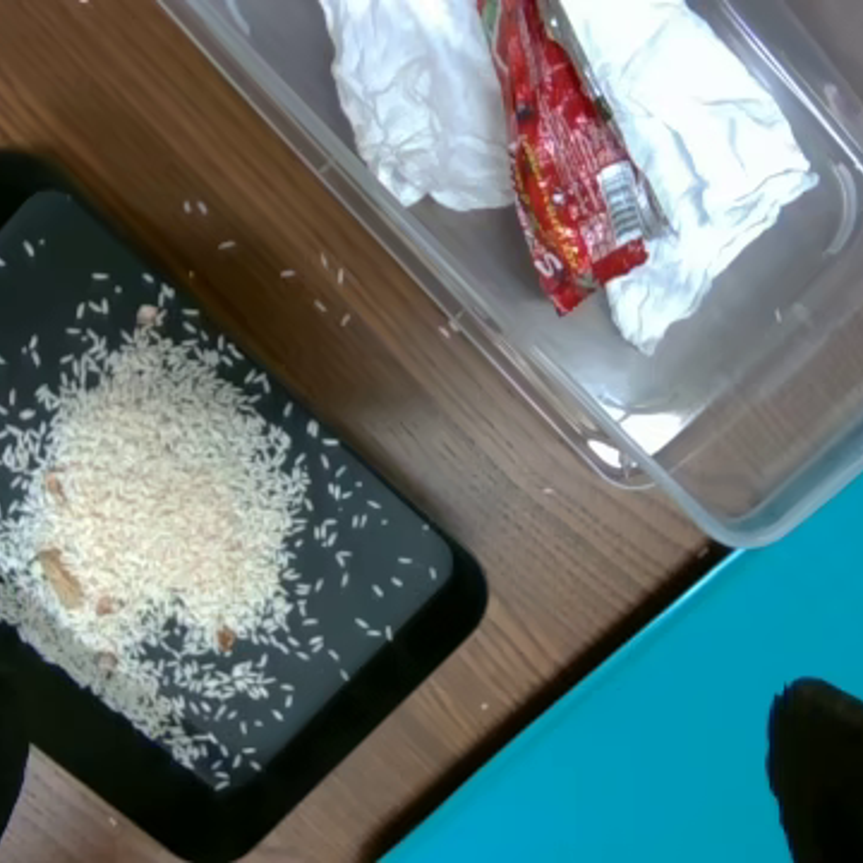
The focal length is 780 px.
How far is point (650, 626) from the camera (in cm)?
37.2
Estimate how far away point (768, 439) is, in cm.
35.6
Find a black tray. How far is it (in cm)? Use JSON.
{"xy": [8, 243], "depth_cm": 33.0}
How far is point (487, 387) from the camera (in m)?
0.356
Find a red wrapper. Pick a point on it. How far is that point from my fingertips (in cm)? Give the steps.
Where the fingertips would meet: pixel (395, 709), depth ≈ 9.5 cm
Red wrapper: pixel (583, 204), depth ≈ 31.7 cm
Ahead = object depth - fingertip depth = 31.7 - 9.5 = 22.2 cm
Right of the fingertips ≈ 7.5 cm
Down from the fingertips ≈ -12.7 cm
Total distance = √(ahead² + right² + down²) = √(22.2² + 7.5² + (-12.7)²) = 26.7 cm
